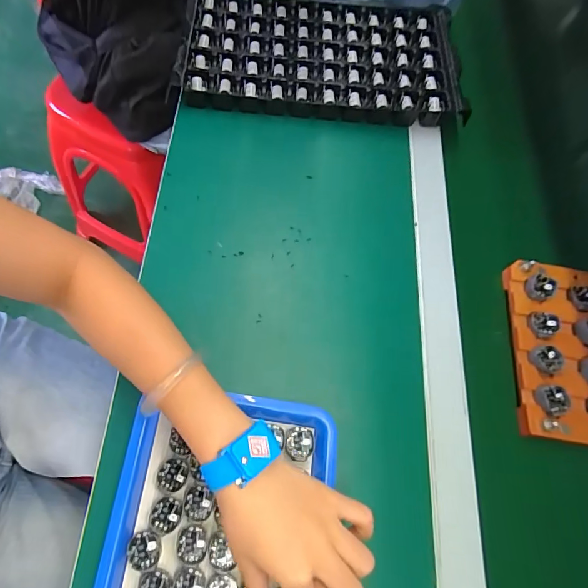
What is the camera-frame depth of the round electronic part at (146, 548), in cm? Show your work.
Edges: (143, 530), (143, 572)
Actual span across the line of sight: about 3.3 cm
Span in the image = 572 - 530 = 42 px
Focal length: about 400 px
Depth = focal length * actual span / span in the image = 400 * 3.3 / 42 = 31.4 cm
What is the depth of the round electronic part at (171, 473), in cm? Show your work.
Edges: (173, 457), (173, 493)
Actual span across the line of sight: about 3.1 cm
Span in the image = 493 - 457 = 36 px
Depth = focal length * actual span / span in the image = 400 * 3.1 / 36 = 34.4 cm
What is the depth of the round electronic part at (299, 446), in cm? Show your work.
Edges: (299, 426), (299, 462)
Actual span across the line of sight: about 3.2 cm
Span in the image = 462 - 426 = 36 px
Depth = focal length * actual span / span in the image = 400 * 3.2 / 36 = 35.6 cm
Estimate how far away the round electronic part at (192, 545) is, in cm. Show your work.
Edges: (192, 524), (192, 565)
Actual span across the line of sight: about 3.3 cm
Span in the image = 565 - 524 = 41 px
Depth = focal length * actual span / span in the image = 400 * 3.3 / 41 = 32.2 cm
